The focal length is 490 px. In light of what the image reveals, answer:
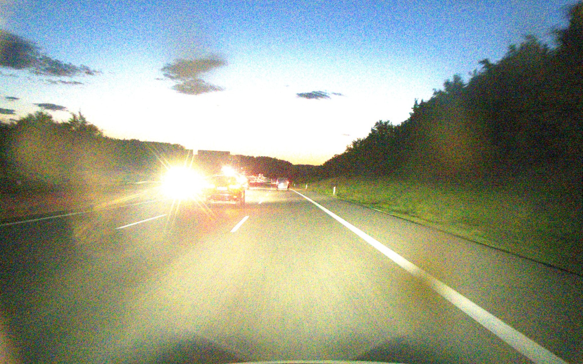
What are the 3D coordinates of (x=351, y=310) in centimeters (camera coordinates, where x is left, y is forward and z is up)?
(-65, 582, -149)

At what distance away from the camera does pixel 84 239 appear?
1214 centimetres

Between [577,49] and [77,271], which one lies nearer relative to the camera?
[77,271]

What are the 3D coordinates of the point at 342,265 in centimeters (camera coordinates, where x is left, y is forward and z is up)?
(-86, 905, -152)

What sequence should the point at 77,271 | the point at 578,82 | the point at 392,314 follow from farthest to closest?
the point at 578,82, the point at 77,271, the point at 392,314

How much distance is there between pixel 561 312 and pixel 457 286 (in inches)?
62.7

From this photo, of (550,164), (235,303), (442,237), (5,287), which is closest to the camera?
(235,303)

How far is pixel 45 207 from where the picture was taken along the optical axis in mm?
20360

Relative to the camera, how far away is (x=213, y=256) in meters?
9.79

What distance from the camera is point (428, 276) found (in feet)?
26.6

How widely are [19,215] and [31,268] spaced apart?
11.5 meters

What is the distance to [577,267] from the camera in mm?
9299

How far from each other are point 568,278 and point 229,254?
6.24 m

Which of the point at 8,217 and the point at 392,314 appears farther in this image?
the point at 8,217

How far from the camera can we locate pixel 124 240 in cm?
1224

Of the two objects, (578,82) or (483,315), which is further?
(578,82)

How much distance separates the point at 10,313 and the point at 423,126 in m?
73.0

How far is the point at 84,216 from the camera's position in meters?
19.2

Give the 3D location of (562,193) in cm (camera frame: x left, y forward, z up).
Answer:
(-958, 1763, -50)

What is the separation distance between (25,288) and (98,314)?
1889 mm

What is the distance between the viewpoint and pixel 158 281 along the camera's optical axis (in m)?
7.35

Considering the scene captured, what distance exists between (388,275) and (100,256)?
5.59 meters

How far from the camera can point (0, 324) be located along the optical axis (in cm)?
508
